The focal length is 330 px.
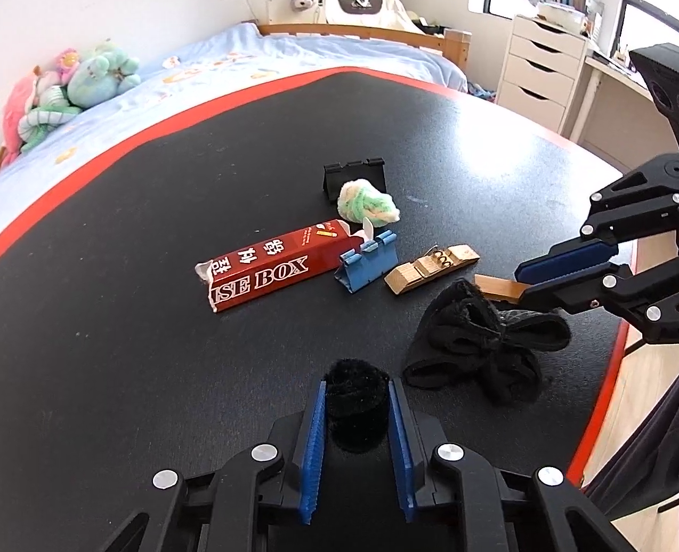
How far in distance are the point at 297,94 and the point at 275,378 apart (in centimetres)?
38.0

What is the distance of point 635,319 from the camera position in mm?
97

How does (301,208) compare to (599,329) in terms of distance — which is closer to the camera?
(599,329)

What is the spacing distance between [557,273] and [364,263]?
101mm

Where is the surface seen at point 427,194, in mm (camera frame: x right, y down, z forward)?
(61, -58, 220)

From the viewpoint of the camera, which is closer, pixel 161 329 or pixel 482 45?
pixel 161 329

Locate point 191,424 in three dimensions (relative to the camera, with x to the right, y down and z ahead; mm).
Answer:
(-63, 60, 117)

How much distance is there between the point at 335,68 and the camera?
1.632 feet

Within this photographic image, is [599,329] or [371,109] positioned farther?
[371,109]

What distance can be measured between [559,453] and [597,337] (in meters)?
0.076

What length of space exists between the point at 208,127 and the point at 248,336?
0.284 m

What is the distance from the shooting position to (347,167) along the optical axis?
0.202 meters

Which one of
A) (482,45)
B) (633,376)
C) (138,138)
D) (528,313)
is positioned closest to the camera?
(528,313)

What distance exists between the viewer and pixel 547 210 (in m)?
0.216

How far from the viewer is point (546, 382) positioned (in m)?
0.126

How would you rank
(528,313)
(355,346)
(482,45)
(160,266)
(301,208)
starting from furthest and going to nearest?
1. (482,45)
2. (301,208)
3. (160,266)
4. (355,346)
5. (528,313)

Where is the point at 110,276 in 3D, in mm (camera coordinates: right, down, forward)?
(-148, -4, 175)

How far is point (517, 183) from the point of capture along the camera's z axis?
0.787 ft

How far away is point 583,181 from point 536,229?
0.141 meters

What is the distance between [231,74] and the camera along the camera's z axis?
76.9 cm

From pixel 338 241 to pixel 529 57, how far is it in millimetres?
1506

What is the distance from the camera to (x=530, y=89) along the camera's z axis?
1.105 meters

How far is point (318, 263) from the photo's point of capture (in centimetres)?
16.7
